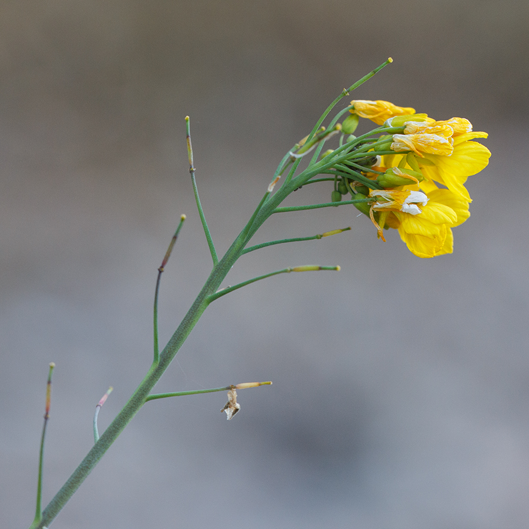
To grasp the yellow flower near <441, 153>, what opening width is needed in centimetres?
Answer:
1.7 cm
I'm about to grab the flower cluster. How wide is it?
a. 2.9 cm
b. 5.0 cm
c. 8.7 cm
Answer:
a
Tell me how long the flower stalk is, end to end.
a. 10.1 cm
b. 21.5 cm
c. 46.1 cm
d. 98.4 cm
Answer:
a
